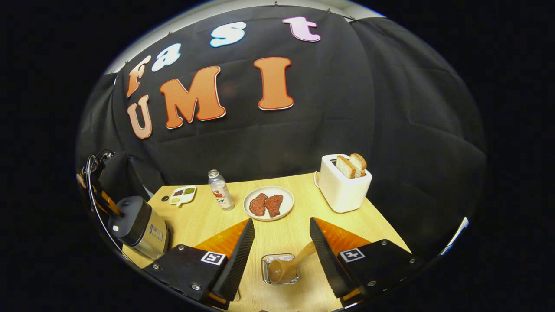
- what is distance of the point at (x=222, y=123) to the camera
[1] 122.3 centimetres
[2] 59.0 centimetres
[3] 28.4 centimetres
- [2] 59.0 centimetres
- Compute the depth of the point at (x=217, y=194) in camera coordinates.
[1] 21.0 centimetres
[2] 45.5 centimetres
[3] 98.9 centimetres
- [2] 45.5 centimetres
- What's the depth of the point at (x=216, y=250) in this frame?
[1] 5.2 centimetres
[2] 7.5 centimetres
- [2] 7.5 centimetres
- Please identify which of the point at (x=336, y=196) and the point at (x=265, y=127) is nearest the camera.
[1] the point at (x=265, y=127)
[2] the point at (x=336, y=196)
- [2] the point at (x=336, y=196)
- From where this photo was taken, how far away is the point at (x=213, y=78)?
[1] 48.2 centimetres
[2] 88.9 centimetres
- [1] 48.2 centimetres
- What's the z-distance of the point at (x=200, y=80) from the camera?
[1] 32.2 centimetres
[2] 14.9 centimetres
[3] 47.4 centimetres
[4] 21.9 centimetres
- [3] 47.4 centimetres
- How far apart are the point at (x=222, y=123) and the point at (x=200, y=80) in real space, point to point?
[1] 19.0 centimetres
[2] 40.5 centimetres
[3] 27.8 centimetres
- [3] 27.8 centimetres
